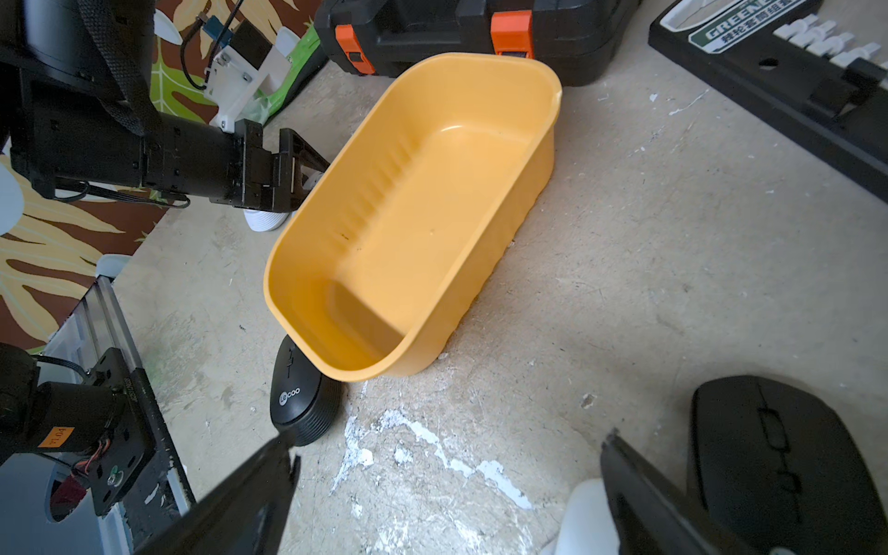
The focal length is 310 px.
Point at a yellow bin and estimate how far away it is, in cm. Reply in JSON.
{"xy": [390, 247], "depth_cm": 29.7}
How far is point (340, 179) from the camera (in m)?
0.276
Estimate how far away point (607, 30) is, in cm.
23.3
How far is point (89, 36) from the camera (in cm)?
17.9
